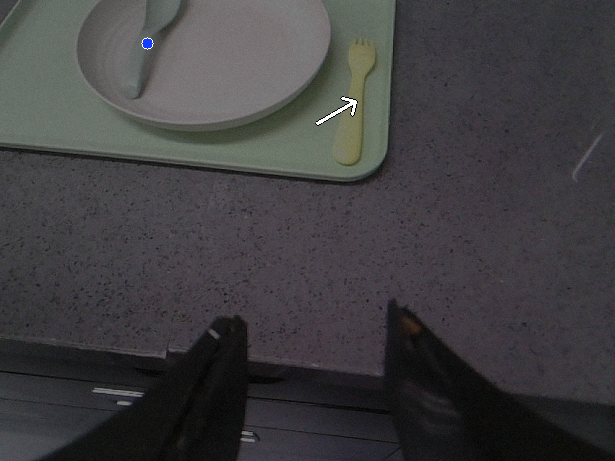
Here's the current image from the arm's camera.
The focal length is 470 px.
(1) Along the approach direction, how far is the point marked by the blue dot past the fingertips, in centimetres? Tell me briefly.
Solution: Roughly 37.1 centimetres ahead of the tips.
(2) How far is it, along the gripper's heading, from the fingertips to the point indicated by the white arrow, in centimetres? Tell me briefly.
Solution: Still 32.2 centimetres.
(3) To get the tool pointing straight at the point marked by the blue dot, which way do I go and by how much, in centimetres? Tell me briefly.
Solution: Slide 15.1 centimetres left and 6.8 centimetres up.
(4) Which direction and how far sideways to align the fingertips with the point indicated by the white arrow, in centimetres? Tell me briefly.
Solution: 3.8 centimetres right, approximately.
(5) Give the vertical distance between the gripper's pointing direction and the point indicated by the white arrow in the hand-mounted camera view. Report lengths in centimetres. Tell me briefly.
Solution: Jog 2.3 centimetres up.
